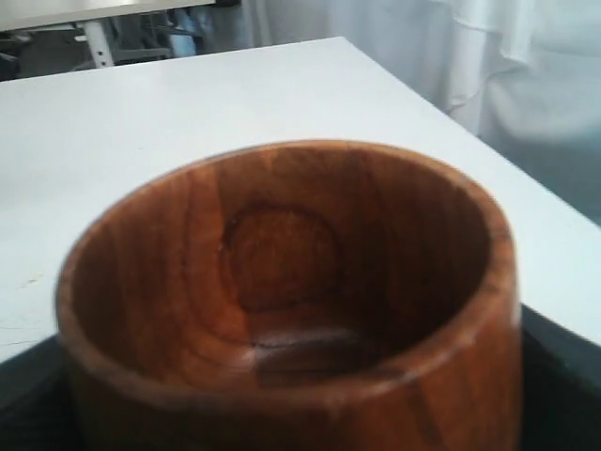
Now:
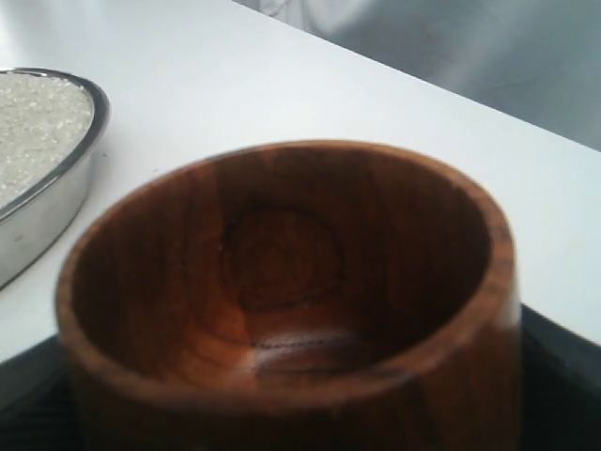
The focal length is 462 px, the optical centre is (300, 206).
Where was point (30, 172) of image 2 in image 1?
hidden
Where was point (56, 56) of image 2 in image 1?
hidden
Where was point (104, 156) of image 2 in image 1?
hidden
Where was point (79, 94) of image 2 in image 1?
hidden
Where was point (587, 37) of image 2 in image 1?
out of view
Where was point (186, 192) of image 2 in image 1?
moved
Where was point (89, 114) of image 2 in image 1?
hidden
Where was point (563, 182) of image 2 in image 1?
out of view
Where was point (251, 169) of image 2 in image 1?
moved
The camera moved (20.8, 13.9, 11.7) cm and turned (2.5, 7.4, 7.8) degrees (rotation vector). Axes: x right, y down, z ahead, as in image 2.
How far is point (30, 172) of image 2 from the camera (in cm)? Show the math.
Same point in image 1: hidden, so can't triangulate
Depth ~ 18.3 cm
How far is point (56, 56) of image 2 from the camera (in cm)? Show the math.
Same point in image 1: hidden, so can't triangulate
Depth ~ 42.2 cm
